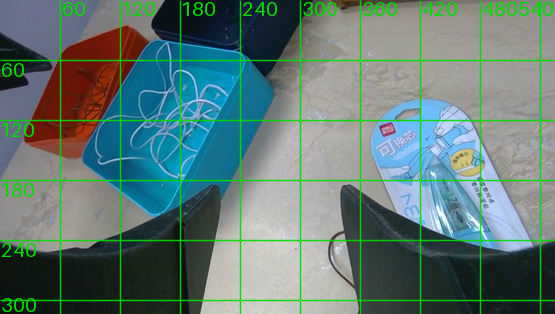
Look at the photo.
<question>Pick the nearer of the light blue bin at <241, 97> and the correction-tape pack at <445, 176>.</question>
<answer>the correction-tape pack</answer>
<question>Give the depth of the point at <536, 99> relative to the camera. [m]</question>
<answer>0.214 m</answer>
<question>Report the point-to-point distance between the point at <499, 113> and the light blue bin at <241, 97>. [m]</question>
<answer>0.221 m</answer>
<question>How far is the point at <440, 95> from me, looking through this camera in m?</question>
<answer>0.246 m</answer>
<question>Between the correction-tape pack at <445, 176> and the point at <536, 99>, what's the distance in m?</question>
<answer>0.096 m</answer>
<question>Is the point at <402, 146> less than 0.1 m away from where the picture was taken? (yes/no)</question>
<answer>no</answer>
